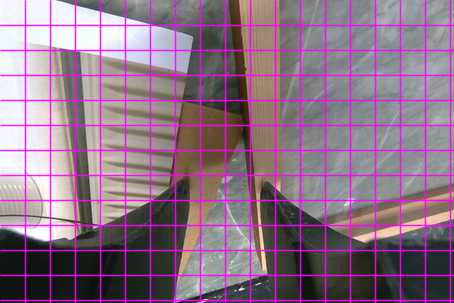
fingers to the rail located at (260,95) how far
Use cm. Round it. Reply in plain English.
5 centimeters in a straight line.
